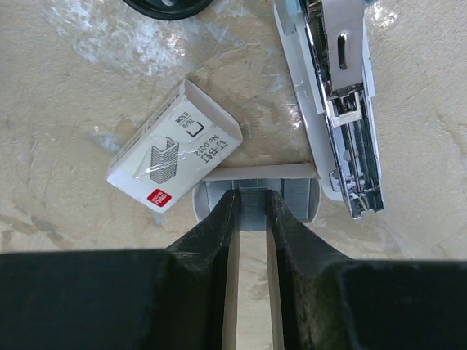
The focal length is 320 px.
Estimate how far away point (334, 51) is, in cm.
9.1
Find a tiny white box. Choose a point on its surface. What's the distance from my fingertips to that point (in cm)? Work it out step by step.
Where the fingertips would meet: pixel (253, 197), depth ~ 14.9 cm
Tiny white box: pixel (190, 133), depth ~ 12.8 cm
Forward = object depth - fingertip depth = 12.8 - 14.9 = -2.1 cm
Right of the fingertips ~ -2.5 cm
Down from the fingertips ~ -2.8 cm
Straight-line distance = sqrt(forward**2 + right**2 + down**2) = sqrt((-2.1)**2 + (-2.5)**2 + (-2.8)**2) = 4.3 cm
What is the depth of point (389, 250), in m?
0.203
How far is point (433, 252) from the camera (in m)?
0.207
